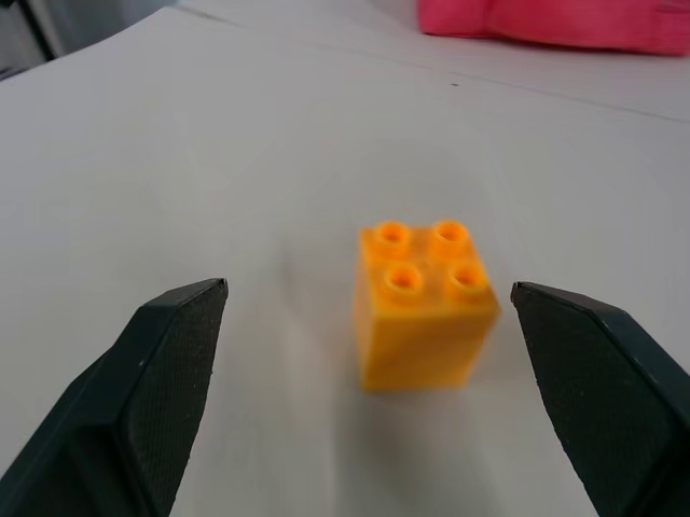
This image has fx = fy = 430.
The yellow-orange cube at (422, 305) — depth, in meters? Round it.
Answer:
0.10m
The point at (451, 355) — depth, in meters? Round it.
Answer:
0.11m
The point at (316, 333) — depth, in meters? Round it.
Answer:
0.13m
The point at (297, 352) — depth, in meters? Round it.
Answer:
0.12m
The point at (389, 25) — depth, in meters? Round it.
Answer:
0.33m
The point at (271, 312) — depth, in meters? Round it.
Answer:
0.13m
